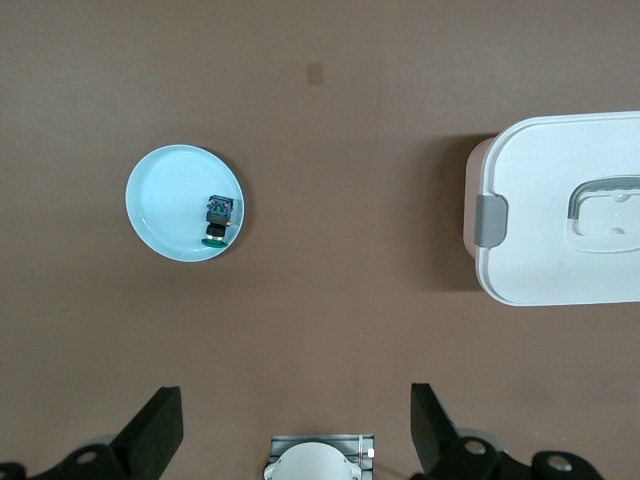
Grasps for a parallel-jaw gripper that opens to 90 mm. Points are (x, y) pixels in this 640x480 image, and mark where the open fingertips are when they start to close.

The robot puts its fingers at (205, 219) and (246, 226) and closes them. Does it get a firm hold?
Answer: Yes

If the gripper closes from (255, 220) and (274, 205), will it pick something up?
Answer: No

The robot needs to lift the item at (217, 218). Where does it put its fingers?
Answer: [[199, 224], [212, 269]]

